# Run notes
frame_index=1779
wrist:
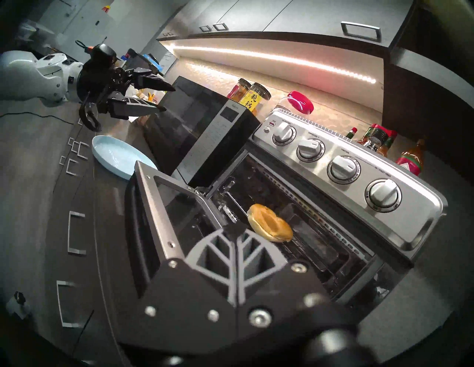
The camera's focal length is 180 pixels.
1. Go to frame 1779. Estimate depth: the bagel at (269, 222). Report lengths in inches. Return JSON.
{"result_in": 12.6}
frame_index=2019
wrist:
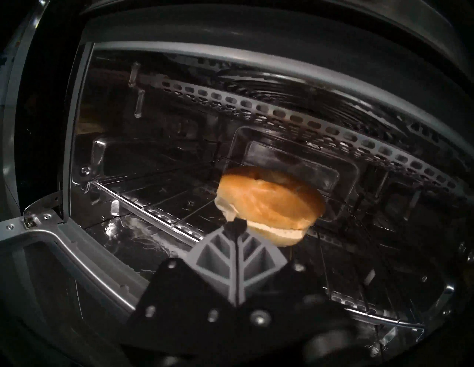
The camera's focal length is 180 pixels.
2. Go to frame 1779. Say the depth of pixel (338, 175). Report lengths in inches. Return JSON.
{"result_in": 10.6}
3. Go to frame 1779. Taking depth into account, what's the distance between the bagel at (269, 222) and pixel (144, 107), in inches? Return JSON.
{"result_in": 11.7}
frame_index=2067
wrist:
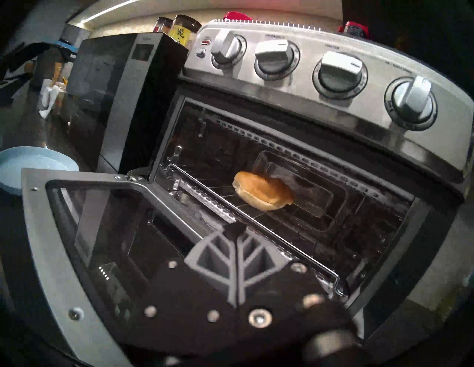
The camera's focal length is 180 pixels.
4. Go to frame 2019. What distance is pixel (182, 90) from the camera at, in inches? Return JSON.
{"result_in": 6.4}
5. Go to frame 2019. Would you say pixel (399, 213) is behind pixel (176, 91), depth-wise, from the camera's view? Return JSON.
{"result": true}
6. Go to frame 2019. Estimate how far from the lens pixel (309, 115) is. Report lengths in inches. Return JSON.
{"result_in": 5.1}
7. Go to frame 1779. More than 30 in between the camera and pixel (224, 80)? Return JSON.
{"result": true}
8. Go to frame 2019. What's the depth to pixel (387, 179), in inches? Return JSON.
{"result_in": 10.0}
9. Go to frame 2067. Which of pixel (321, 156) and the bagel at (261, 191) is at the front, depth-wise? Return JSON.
{"result": "pixel (321, 156)"}
